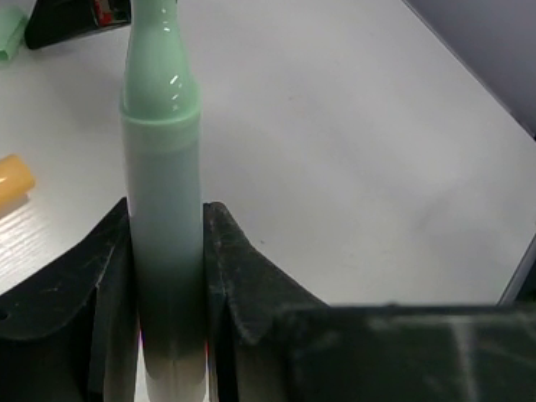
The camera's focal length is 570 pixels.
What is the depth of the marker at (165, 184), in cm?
10.3
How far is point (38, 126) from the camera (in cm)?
35.8
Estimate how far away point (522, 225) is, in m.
0.541
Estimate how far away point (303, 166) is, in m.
0.446
